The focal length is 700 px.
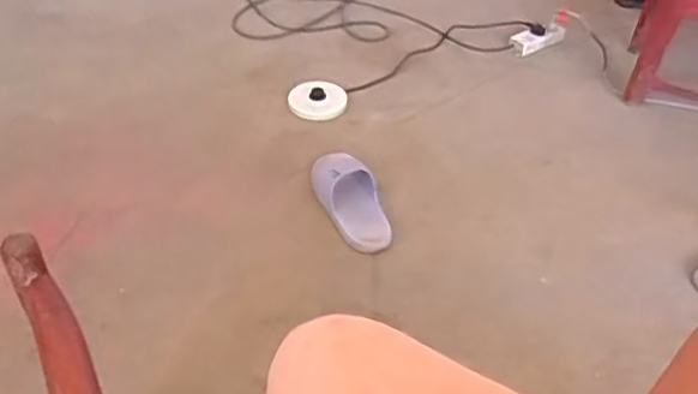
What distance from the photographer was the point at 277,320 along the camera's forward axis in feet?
3.578

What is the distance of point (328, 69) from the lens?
158.4 cm

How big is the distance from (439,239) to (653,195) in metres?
0.432

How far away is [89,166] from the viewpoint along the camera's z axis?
4.130 feet

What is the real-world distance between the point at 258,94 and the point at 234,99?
53mm

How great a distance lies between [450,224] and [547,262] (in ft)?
0.588

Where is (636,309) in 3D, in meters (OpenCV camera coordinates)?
(0.455, 0.178, 1.111)

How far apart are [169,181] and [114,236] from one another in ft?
0.489

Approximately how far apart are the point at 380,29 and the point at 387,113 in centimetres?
33.2

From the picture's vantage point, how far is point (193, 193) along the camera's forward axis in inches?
50.02

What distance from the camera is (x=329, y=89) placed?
4.879 ft

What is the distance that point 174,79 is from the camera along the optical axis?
143.8 cm

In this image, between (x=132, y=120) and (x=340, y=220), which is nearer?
(x=340, y=220)

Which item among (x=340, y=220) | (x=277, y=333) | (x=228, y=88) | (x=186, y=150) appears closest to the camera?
(x=277, y=333)

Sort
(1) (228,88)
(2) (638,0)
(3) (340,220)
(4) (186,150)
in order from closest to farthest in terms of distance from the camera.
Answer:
(3) (340,220), (4) (186,150), (1) (228,88), (2) (638,0)

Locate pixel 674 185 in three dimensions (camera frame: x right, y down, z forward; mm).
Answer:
(624, -22, 1343)

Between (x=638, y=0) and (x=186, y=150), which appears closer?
(x=186, y=150)

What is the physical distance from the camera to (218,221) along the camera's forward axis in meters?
1.233

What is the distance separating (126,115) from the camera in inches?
54.79

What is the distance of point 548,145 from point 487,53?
1.210 feet

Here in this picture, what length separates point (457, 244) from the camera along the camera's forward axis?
3.969 feet

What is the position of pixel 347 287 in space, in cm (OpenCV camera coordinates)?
(-0.3, 14.7, 113.5)

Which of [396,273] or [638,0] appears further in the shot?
[638,0]
